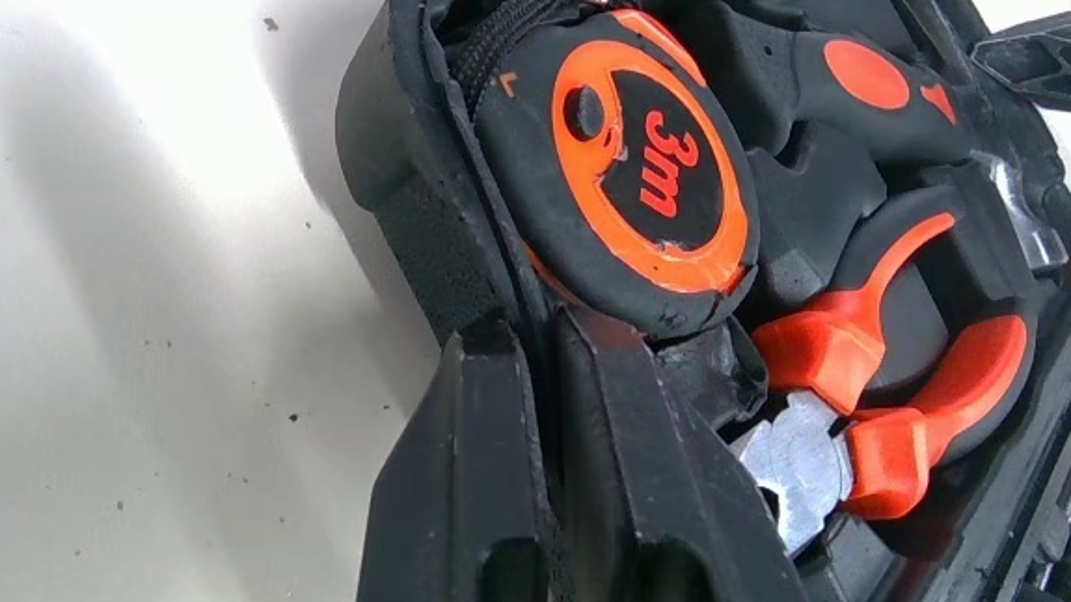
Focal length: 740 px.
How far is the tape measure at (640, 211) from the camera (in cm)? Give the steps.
Real size ≈ 5.2 cm
Edges: (557, 24), (694, 331)
Size in the image = √((694 - 557)² + (331 - 24)²) = 336 px
Distance from the camera = focal length · real size / size in the image = 740 · 5.2 / 336 = 11.5 cm
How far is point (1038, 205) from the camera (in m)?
0.183
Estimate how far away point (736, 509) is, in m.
0.064
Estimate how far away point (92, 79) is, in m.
0.108
